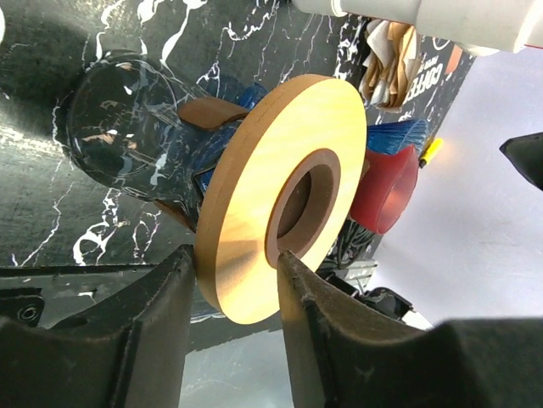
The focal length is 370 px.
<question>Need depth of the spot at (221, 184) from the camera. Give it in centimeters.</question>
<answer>12.7 centimeters</answer>
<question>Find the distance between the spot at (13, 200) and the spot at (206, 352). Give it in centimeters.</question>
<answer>33.4 centimeters</answer>
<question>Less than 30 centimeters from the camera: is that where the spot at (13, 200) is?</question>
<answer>yes</answer>
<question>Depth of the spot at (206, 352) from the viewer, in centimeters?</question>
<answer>46.7 centimeters</answer>
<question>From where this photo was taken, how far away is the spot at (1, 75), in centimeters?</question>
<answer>17.5 centimeters</answer>
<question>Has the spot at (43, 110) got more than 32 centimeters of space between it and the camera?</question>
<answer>no</answer>
